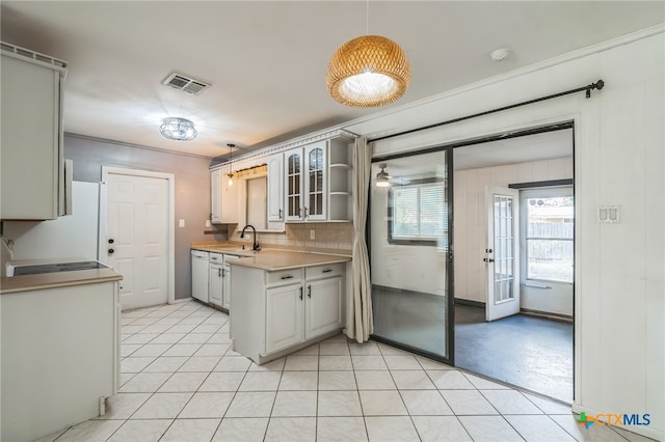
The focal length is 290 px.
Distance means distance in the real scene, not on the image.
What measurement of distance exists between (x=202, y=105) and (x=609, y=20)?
3.24 metres

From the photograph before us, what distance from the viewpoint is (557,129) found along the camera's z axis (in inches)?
83.3

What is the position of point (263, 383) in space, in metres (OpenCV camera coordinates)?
(-0.57, 1.33, 2.35)

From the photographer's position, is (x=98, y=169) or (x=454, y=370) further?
(x=98, y=169)

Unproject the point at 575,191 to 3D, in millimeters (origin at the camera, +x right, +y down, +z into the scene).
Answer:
(1717, -210, 2025)

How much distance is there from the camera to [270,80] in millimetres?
2443

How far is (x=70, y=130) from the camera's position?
147 inches

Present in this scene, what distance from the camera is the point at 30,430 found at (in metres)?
1.71

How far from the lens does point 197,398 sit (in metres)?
2.13

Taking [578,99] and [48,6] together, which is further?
[578,99]

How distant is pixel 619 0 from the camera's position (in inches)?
61.6

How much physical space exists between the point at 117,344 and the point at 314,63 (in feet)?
8.19

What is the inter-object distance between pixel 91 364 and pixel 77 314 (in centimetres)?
36

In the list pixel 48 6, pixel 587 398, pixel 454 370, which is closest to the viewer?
pixel 48 6

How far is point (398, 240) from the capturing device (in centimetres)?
314

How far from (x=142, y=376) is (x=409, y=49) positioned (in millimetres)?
3360

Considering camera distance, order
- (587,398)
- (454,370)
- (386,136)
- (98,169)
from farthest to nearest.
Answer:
(98,169) → (386,136) → (454,370) → (587,398)

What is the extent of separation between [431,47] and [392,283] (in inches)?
89.2

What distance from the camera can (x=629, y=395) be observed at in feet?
5.98

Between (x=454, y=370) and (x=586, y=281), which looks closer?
(x=586, y=281)

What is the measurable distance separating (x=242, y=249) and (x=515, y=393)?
3734 mm

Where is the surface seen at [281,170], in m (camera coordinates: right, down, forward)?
(-0.70, -0.69, 3.91)

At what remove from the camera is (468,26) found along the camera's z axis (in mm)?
1769
